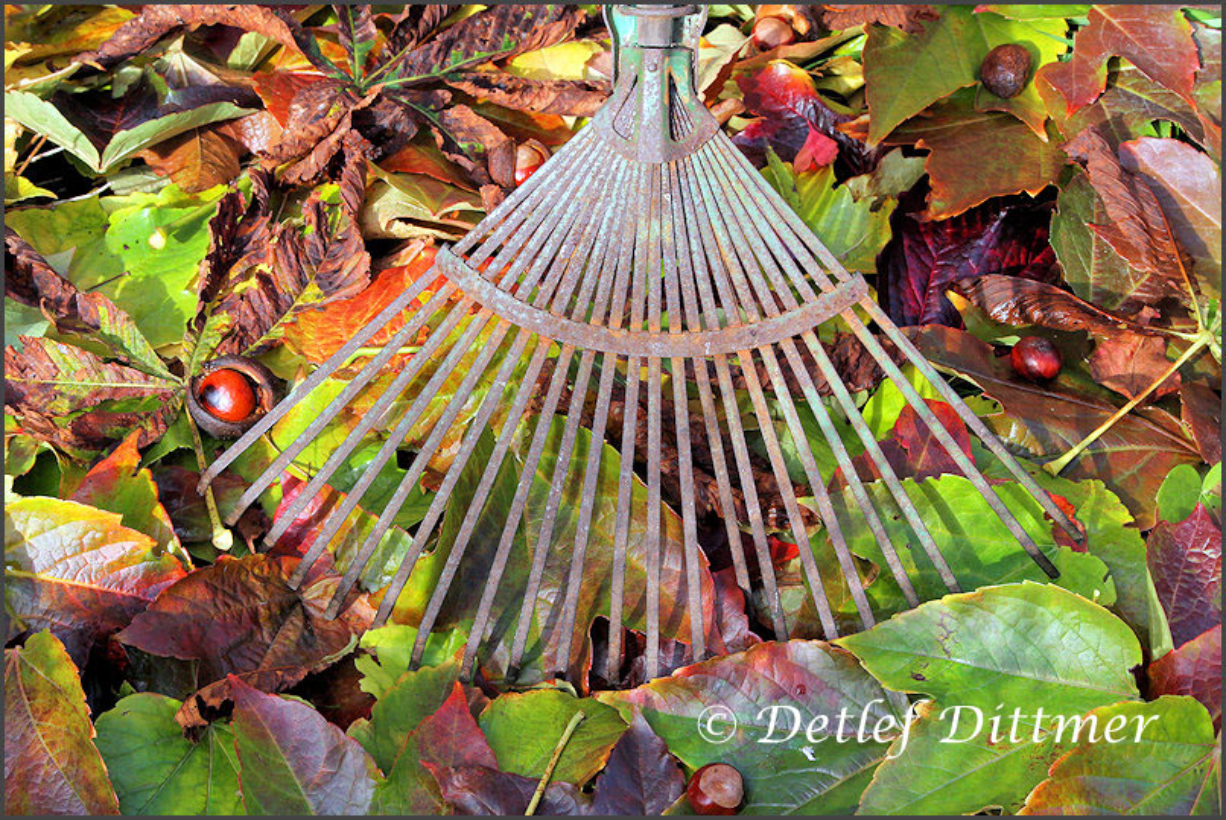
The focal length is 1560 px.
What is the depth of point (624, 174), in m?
0.714
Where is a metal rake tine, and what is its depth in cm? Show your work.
Location: (559, 476)
Opposite edges: (513, 668), (622, 166)
Span in pixels = sqrt((622 - 513)**2 + (668 - 166)**2) = 514 px
Physical span ~ 23.7 cm
Depth = focal length * physical span / span in pixels = 1560 * 23.7 / 514 = 71.9 cm
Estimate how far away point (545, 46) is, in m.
0.917
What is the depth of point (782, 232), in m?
0.711
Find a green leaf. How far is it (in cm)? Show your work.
Location: (1006, 650)
Opposite edges: (835, 641), (1140, 653)
Span in pixels = sqrt((1140 - 835)**2 + (653 - 641)**2) = 305 px
Physical span ~ 13.0 cm
Depth = focal length * physical span / span in pixels = 1560 * 13.0 / 305 = 66.5 cm
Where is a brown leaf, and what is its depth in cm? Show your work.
Location: (1068, 422)
Opposite edges: (913, 333), (1165, 473)
Span in pixels = sqrt((1165 - 913)**2 + (473 - 333)**2) = 288 px
Physical span ~ 14.4 cm
Depth = focal length * physical span / span in pixels = 1560 * 14.4 / 288 = 78.0 cm
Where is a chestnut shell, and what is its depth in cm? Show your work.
Location: (257, 384)
Opposite edges: (192, 417), (273, 375)
Span in pixels = sqrt((273 - 192)**2 + (417 - 375)**2) = 91 px
Physical span ~ 4.7 cm
Depth = focal length * physical span / span in pixels = 1560 * 4.7 / 91 = 80.6 cm
